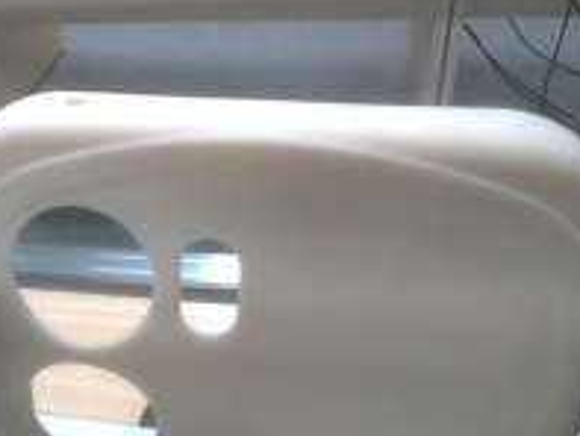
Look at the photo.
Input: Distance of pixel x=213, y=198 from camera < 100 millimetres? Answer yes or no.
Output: yes
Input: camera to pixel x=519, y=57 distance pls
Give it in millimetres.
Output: roughly 1839 millimetres
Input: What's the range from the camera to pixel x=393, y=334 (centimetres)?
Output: roughly 7.9 centimetres
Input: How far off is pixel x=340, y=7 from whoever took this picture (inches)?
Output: roughly 56.7 inches
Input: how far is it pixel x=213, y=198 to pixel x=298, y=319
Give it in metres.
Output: roughly 0.018 metres
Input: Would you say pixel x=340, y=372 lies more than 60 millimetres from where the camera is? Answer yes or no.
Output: yes
